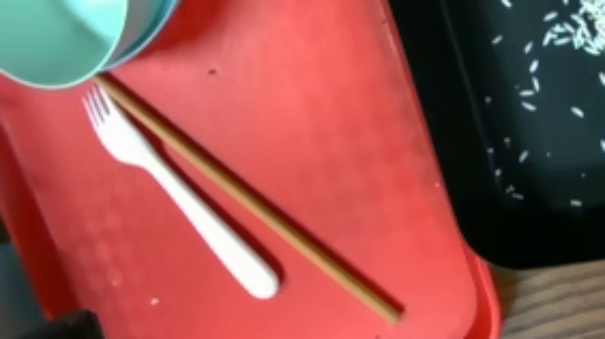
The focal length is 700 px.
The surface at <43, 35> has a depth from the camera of 0.402 m.
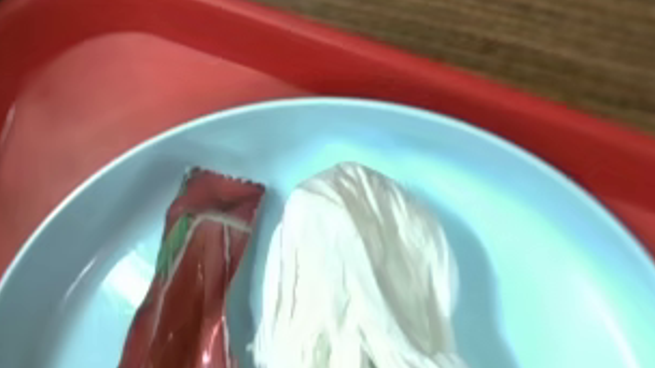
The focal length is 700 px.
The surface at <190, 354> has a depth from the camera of 0.168 m.
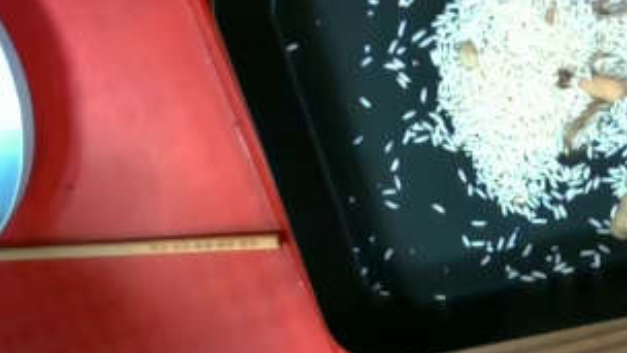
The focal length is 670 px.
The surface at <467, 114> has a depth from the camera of 0.294 m.
